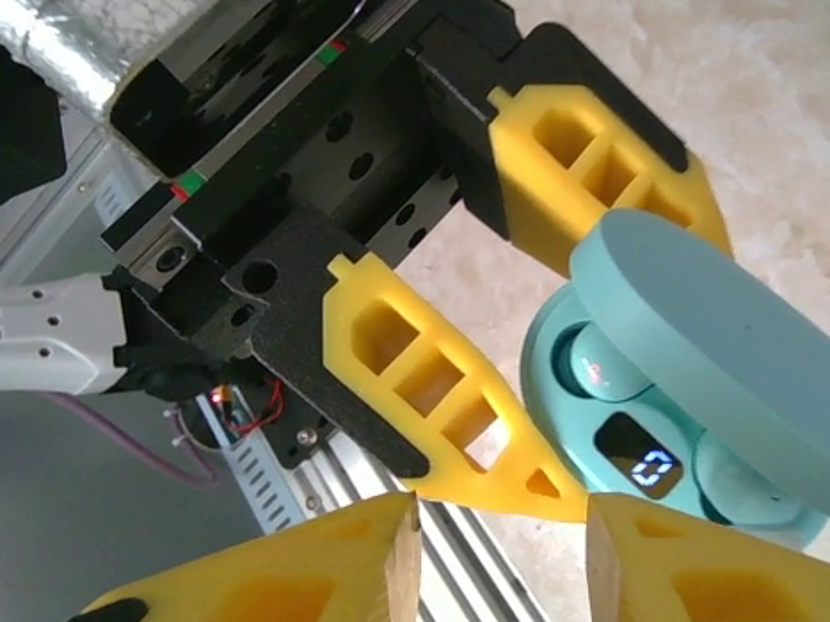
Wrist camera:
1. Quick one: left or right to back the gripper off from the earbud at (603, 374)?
left
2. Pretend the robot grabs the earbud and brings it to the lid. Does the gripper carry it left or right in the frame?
right
